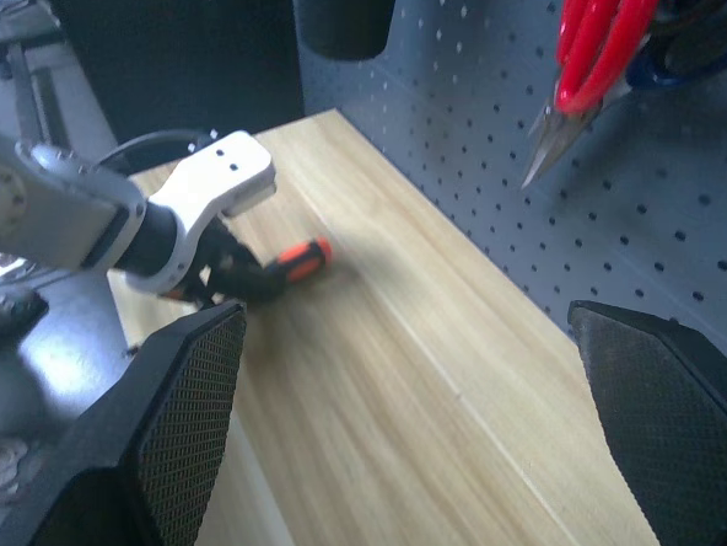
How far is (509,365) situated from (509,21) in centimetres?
22.4

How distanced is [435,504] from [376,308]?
5.87 inches

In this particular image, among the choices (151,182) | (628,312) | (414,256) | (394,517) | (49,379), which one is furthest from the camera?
(49,379)

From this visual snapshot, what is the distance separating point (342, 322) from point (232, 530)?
157 mm

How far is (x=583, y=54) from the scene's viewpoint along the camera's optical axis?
18.8 centimetres

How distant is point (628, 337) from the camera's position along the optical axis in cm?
8.4

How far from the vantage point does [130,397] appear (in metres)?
0.066

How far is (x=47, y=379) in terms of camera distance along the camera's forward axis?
1076 millimetres

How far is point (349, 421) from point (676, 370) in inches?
10.52

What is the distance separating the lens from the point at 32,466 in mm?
888

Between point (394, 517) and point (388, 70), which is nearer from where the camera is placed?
point (394, 517)

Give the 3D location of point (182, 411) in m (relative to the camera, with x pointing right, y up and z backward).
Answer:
(-0.027, -0.020, -0.071)

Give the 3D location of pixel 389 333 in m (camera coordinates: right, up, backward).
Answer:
(0.020, -0.046, -0.365)

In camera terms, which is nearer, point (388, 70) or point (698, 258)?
point (698, 258)

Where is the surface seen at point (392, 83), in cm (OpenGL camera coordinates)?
(2.7, 17.4, -44.5)

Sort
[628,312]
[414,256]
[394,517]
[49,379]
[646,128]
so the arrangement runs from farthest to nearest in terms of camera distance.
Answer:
[49,379] → [414,256] → [394,517] → [646,128] → [628,312]

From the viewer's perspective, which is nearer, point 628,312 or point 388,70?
point 628,312

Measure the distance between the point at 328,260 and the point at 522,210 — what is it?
0.156 metres

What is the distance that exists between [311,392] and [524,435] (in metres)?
0.142

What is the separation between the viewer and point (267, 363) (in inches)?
13.76

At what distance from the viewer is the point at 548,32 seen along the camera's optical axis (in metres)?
0.267

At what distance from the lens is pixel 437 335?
364 millimetres

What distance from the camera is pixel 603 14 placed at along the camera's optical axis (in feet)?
0.567
